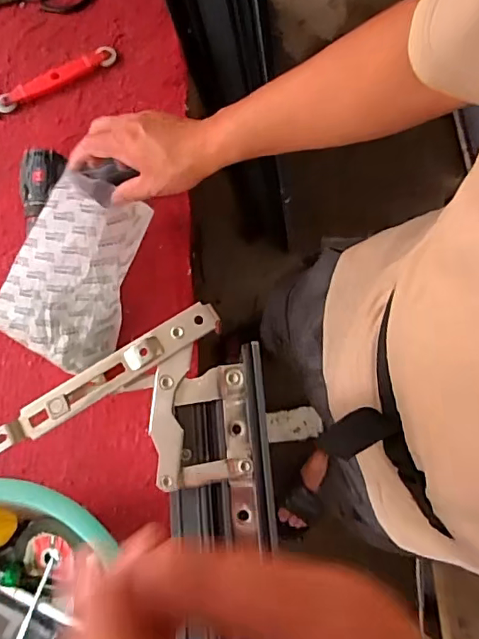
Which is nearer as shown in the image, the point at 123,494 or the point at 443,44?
the point at 443,44

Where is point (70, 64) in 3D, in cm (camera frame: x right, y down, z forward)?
(-25.9, -39.0, 73.0)

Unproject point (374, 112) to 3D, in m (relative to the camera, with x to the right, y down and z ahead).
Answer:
(0.123, -0.190, 0.452)

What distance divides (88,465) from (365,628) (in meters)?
0.505

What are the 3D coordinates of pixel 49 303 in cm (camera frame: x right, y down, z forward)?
(-22.3, -2.0, 58.4)

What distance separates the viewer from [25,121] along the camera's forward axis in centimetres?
71.5

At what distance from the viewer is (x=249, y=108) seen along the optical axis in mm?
480

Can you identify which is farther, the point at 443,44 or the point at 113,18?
the point at 113,18

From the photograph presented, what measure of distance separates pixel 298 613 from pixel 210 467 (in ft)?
0.468

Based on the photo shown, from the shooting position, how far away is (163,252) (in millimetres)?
668

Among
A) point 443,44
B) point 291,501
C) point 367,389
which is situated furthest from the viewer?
point 291,501

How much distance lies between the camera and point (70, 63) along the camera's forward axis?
2.399 feet

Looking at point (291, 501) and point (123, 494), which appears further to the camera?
point (291, 501)

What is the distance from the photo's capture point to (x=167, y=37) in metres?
0.761

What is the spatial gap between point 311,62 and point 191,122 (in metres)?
0.142

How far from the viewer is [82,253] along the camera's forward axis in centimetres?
54.5

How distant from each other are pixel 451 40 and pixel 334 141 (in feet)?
0.537

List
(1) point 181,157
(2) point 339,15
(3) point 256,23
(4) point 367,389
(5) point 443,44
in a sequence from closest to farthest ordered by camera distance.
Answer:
(5) point 443,44 → (4) point 367,389 → (1) point 181,157 → (3) point 256,23 → (2) point 339,15

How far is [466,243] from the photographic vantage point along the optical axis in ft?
1.058

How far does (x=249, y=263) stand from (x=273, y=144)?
3.513 ft

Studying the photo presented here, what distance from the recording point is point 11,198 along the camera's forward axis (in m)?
0.689

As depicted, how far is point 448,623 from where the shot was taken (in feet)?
3.922

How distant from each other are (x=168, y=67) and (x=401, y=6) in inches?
17.42
